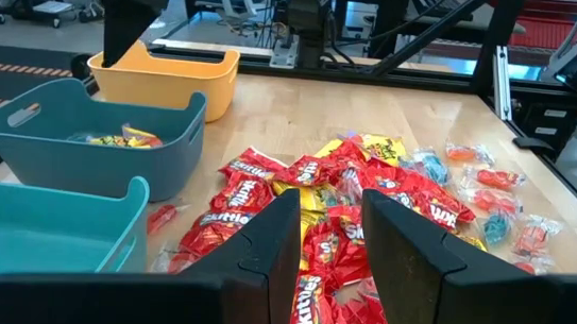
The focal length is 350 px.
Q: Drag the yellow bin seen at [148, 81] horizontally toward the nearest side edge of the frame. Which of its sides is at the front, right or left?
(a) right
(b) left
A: b
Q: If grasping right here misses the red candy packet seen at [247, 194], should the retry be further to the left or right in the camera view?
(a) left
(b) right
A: a
